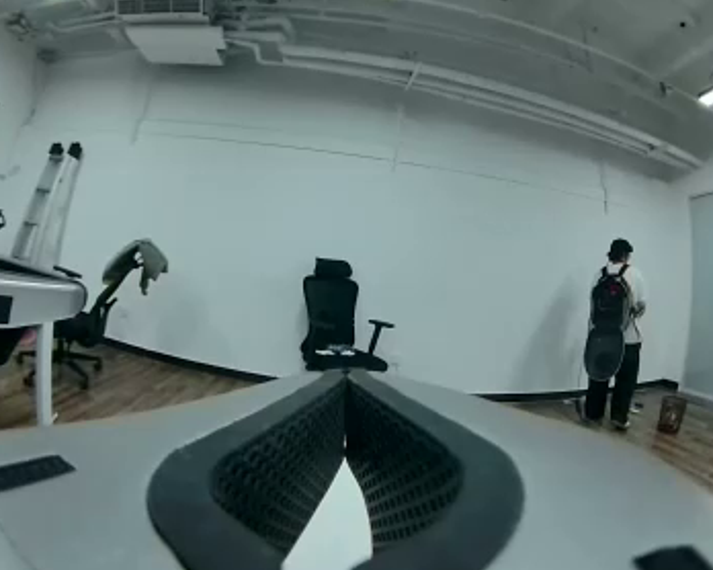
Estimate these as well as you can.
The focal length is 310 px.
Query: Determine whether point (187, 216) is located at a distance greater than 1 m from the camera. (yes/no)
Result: Yes
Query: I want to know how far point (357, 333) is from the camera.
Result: The range from the camera to point (357, 333) is 2.62 m.
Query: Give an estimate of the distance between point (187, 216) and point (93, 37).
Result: Point (187, 216) and point (93, 37) sit about 2.55 m from each other.
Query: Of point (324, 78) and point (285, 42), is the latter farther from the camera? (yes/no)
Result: No
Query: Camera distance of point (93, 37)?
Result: Relative to the camera, point (93, 37) sits at a depth of 2.07 m.
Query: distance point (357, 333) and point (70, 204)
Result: Measured in 3D, the distance from point (357, 333) to point (70, 204) is 3.05 m.
